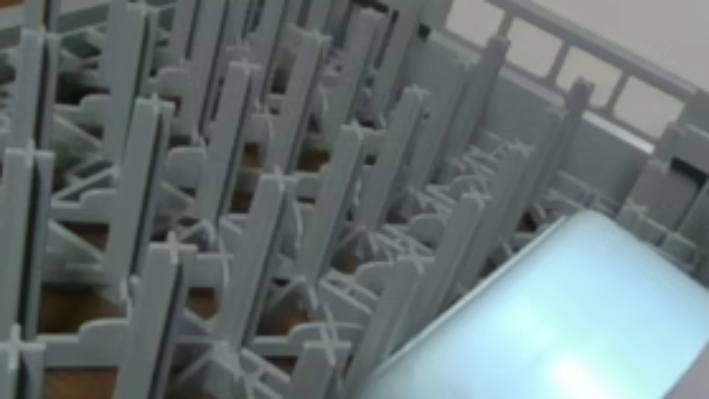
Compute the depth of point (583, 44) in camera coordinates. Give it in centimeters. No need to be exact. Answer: 47 cm.
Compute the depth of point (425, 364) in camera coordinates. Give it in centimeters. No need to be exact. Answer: 21 cm.
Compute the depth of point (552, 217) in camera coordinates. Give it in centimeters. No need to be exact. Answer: 47 cm.
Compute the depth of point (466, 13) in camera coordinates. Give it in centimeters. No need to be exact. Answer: 53 cm.
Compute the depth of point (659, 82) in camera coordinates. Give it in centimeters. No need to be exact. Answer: 46 cm.
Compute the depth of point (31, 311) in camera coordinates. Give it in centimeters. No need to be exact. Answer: 28 cm.
